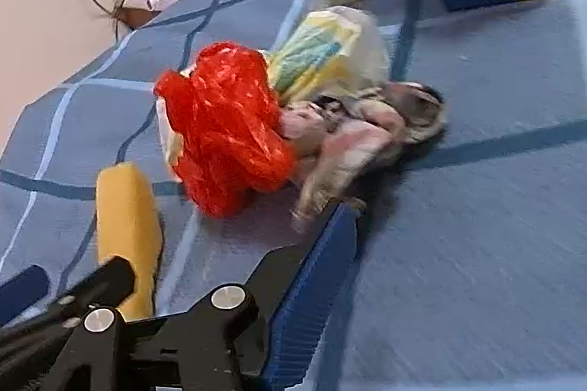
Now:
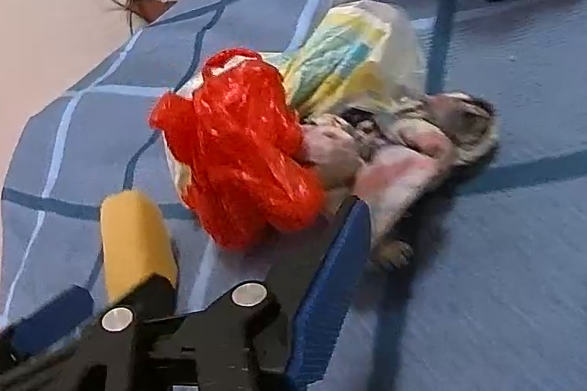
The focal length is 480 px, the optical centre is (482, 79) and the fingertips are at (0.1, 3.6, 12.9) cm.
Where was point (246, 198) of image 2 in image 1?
[230, 163]
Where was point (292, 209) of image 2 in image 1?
[269, 169]
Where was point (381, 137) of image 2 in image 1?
[346, 114]
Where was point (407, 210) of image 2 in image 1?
[363, 169]
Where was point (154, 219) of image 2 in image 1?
[145, 193]
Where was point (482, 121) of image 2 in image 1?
[432, 107]
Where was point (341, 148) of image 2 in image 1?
[312, 126]
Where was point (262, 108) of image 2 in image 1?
[248, 86]
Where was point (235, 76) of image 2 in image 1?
[227, 58]
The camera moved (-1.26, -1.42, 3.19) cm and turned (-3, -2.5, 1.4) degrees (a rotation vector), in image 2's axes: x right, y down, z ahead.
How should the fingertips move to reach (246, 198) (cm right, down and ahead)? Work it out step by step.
In image 1: (230, 163)
Lens distortion: large, but it mostly cancels out here
With the camera's turn undone = (230, 163) rotated by (3, 2.5, -1.4) degrees = (260, 141)
Disparity in y = 141 − 198 = -57 px
Pixels from centre = 141 − 79 = 62 px
Depth = (focal length × move down − pixels from centre × move ahead) / disparity = (480 × (-1.42) − 62 × 3.19) / (-57) = (-681.6 − 197.78) / (-57) = -879.38 / (-57) = 15.4 cm
Right of the camera ≈ -8.5 cm
Down from the camera ≈ 4.3 cm
Offset = (right, down, depth) − fingertips = (-8.5, 4.3, 15.4) − (0.1, 3.6, 12.9) = (-8.6, 0.7, 2.5) cm
If I closed now, would that point be between the fingertips? no
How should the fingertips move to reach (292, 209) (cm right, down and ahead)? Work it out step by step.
In image 1: (269, 169)
Lens distortion: large, but it mostly cancels out here
With the camera's turn undone = (269, 169) rotated by (3, 2.5, -1.4) degrees = (297, 147)
Disparity in y = 147 − 209 = -62 px
Pixels from centre = 147 − 79 = 68 px
Depth = (focal length × move down − pixels from centre × move ahead) / disparity = (480 × (-1.42) − 68 × 3.19) / (-62) = (-681.6 − 216.92) / (-62) = -898.52 / (-62) = 14.5 cm
Right of the camera ≈ -6.2 cm
Down from the camera ≈ 4.3 cm
Offset = (right, down, depth) − fingertips = (-6.2, 4.3, 14.5) − (0.1, 3.6, 12.9) = (-6.3, 0.7, 1.6) cm
If I closed now, would that point be between the fingertips? no
